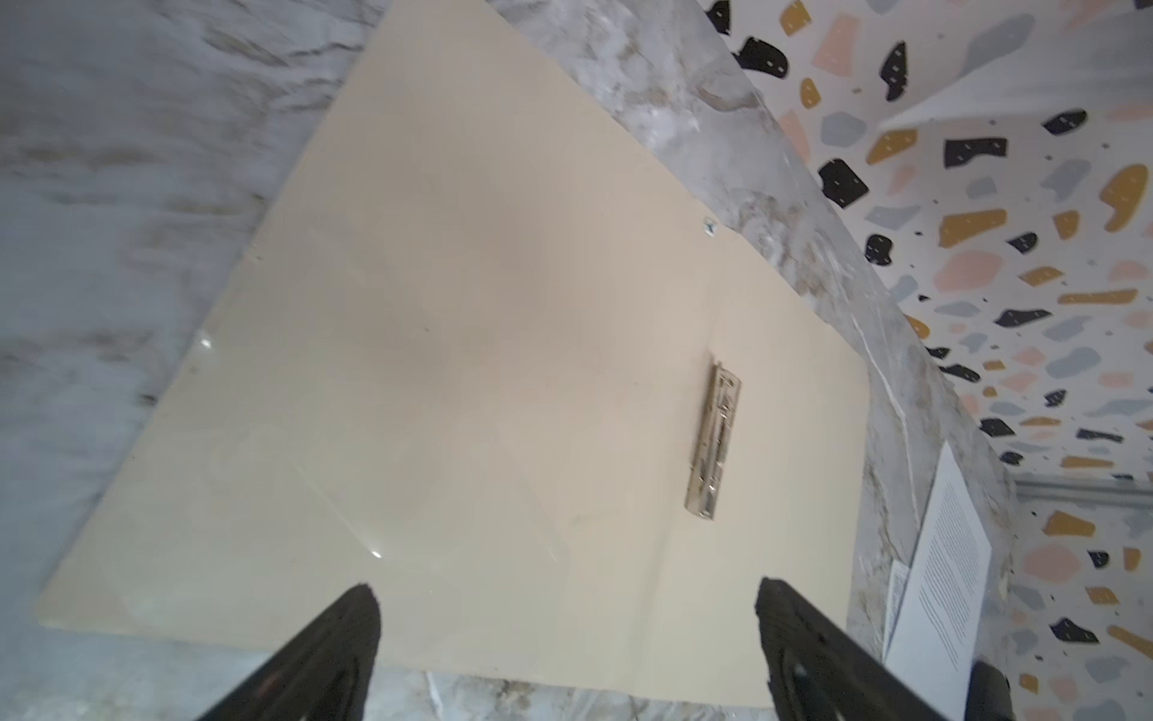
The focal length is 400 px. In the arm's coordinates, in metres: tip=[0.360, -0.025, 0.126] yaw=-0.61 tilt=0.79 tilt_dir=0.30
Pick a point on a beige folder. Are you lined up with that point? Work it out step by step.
Beige folder: pixel (426, 422)
Spot straight below the gripper: (439, 524)
Offset right in the picture ≈ -0.007 m
Offset up in the picture ≈ 0.044 m
Picture right, in the arm's axes = (cos(yaw), sin(yaw)) = (cos(-0.61), sin(-0.61)) = (0.820, -0.573)
Picture up, in the arm's axes = (-sin(yaw), cos(yaw)) = (0.573, 0.820)
Move = offset right × picture right + offset up × picture up = -0.007 × (0.820, -0.573) + 0.044 × (0.573, 0.820) = (0.019, 0.040) m
Target = tip + move = (0.360, -0.025) + (0.019, 0.040) = (0.379, 0.015) m
Length of the move = √(0.019² + 0.040²) = 0.044 m
Lined up (within 0.02 m)? 0.044 ≥ 0.02, so no
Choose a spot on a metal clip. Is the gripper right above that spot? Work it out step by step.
Metal clip: pixel (726, 384)
Spot straight below the gripper: (439, 524)
Offset right in the picture ≈ 0.205 m
Offset up in the picture ≈ 0.071 m
Picture right, in the arm's axes = (cos(yaw), sin(yaw)) = (cos(-0.61), sin(-0.61)) = (0.820, -0.573)
Picture up, in the arm's axes = (-sin(yaw), cos(yaw)) = (0.573, 0.820)
Move = offset right × picture right + offset up × picture up = 0.205 × (0.820, -0.573) + 0.071 × (0.573, 0.820) = (0.209, -0.059) m
Target = tip + move = (0.360, -0.025) + (0.209, -0.059) = (0.569, -0.084) m
Length of the move = √(0.209² + (-0.059)²) = 0.217 m
Lined up (within 0.02 m)? 0.217 ≥ 0.02, so no
